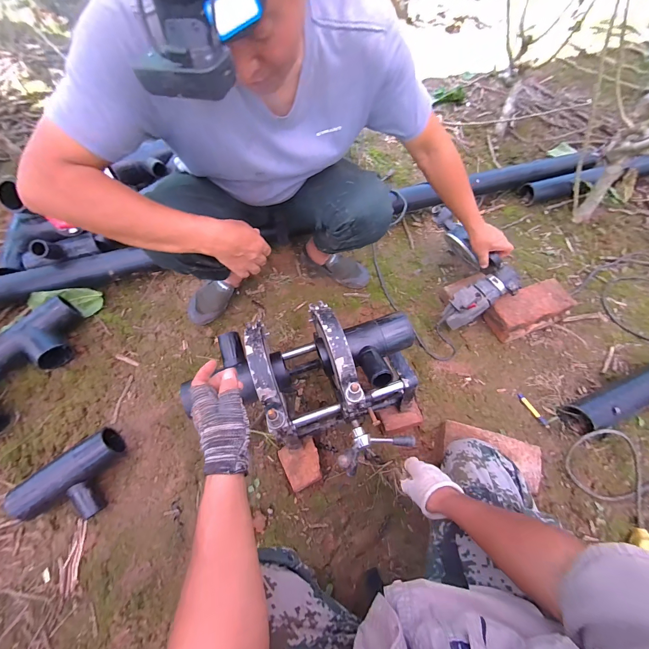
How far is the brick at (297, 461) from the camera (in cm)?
79.9
